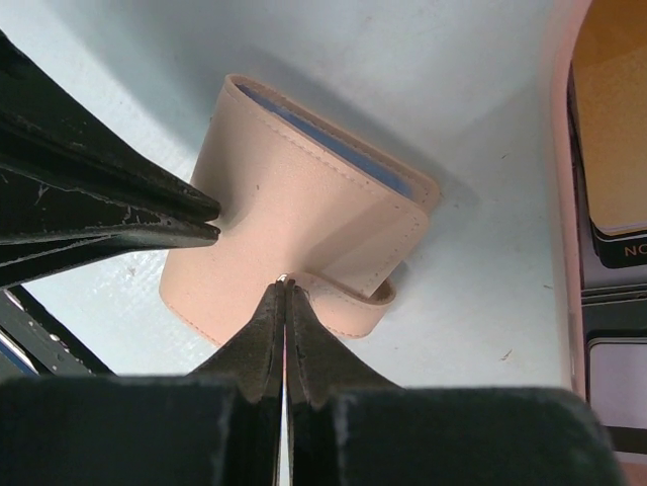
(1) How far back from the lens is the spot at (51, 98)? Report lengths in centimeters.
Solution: Depth: 9.1 cm.
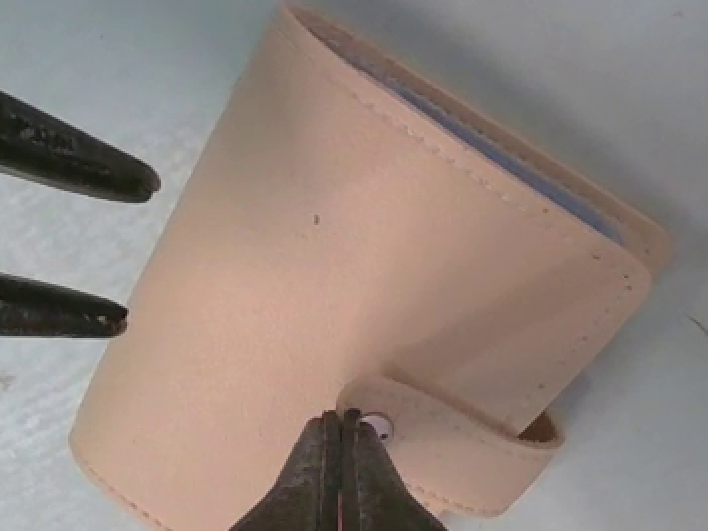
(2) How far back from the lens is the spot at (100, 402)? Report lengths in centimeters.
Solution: Depth: 17.5 cm.
